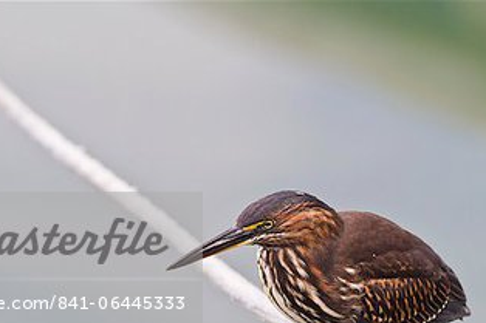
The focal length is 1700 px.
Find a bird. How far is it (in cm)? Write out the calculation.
Pixel: (344, 277)
Opposite edges: (226, 231), (462, 317)
Size in the image = sqrt((462 - 226)^2 + (317 - 231)^2) = 251 px
Real size ≈ 20.5 cm
Distance = focal length * real size / size in the image = 1700 * 20.5 / 251 = 138.8 cm
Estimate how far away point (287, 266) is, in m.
1.376
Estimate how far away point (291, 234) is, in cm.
134.8
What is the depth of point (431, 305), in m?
1.440
